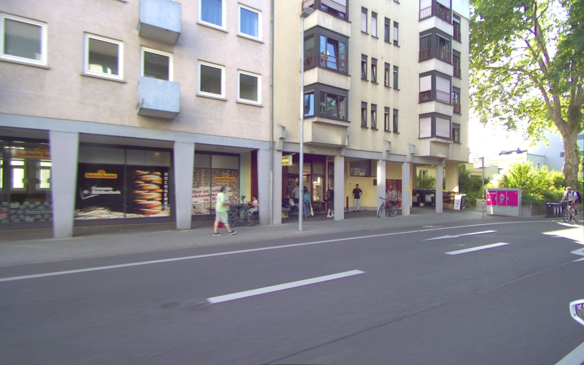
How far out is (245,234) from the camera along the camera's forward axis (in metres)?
10.6

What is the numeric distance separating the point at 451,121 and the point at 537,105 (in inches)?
1034

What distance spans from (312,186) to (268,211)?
578 centimetres

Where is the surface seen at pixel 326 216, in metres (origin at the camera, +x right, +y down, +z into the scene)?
(1.73, 1.62, 16.13)

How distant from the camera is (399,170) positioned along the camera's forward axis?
2277 centimetres

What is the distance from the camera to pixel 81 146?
12546 mm

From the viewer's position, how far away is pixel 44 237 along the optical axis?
9.37m

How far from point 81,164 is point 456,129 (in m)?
23.9

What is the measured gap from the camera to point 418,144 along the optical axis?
19.8m

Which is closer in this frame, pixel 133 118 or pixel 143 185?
pixel 133 118

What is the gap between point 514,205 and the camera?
20.4 metres

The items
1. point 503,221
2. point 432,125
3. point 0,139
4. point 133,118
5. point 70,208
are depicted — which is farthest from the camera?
point 432,125

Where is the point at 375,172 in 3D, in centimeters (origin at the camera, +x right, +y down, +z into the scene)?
(493, -68, 1812)

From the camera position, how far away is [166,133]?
454 inches

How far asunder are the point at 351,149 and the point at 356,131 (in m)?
1.03

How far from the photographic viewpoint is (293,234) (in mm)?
10329

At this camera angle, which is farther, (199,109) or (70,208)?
(199,109)

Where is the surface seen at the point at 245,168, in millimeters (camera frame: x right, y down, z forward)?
(-2664, -853, 16500)

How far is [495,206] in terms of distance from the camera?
21436 millimetres

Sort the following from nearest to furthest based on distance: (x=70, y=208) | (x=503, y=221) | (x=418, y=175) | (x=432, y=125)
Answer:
(x=70, y=208) → (x=503, y=221) → (x=432, y=125) → (x=418, y=175)

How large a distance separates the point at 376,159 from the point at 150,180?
12436 mm

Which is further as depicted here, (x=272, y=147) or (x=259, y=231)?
(x=272, y=147)

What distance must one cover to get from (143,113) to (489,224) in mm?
14666
